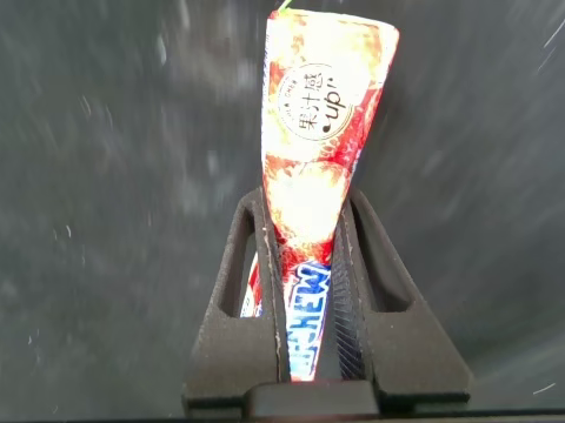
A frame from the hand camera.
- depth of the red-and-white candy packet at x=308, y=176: 9cm.
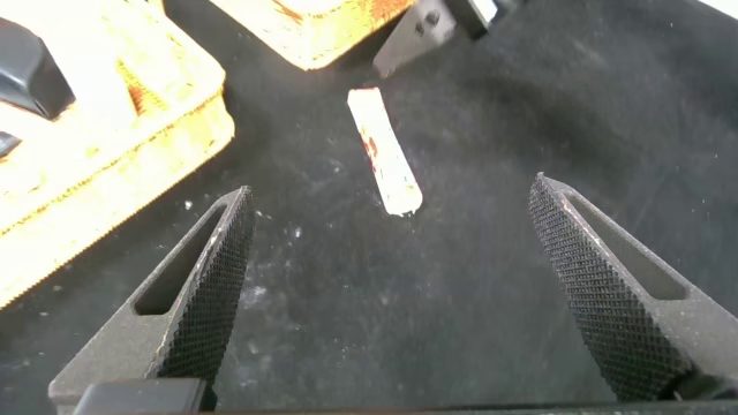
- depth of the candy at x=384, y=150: 33cm.
